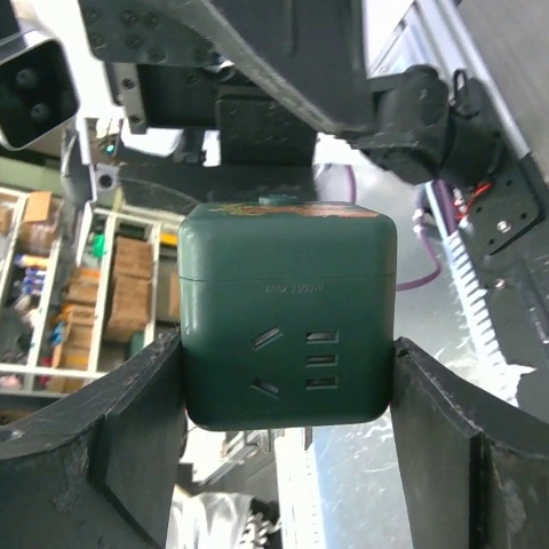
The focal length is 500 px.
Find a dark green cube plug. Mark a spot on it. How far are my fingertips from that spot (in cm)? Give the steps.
Where the fingertips would meet: pixel (291, 340), depth ≈ 14.9 cm
Dark green cube plug: pixel (285, 260), depth ≈ 11.9 cm
Forward = object depth - fingertip depth = 11.9 - 14.9 = -3.0 cm
Right of the fingertips ≈ -0.1 cm
Down from the fingertips ≈ -2.3 cm
Distance = sqrt(forward^2 + right^2 + down^2) = sqrt((-3.0)^2 + (-0.1)^2 + (-2.3)^2) = 3.8 cm
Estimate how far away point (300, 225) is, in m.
0.118
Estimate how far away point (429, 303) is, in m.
0.542
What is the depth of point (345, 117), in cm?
14.2
